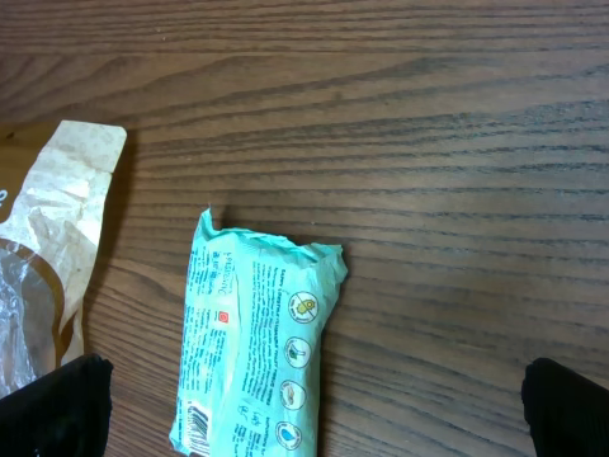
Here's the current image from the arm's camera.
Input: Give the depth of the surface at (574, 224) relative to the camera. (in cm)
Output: 14.9cm
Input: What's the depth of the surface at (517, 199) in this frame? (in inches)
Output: 6.2in
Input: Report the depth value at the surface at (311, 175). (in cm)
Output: 19.5cm
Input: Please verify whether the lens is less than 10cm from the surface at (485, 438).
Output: Nope
